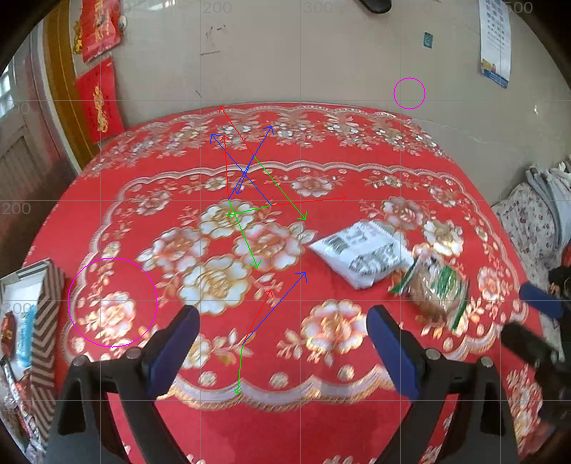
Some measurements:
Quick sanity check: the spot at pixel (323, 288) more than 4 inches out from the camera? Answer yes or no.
yes
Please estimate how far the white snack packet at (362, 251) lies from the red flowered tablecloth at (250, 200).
about 5.3 inches
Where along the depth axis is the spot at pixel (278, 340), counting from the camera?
about 5.9 inches
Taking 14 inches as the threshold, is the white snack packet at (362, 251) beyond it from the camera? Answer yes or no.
no
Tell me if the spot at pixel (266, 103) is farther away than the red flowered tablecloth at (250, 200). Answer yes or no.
yes
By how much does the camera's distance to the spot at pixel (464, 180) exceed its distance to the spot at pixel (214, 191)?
about 1.5 inches
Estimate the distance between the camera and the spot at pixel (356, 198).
about 9.6 inches
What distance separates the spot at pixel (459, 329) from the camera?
about 5.7 inches
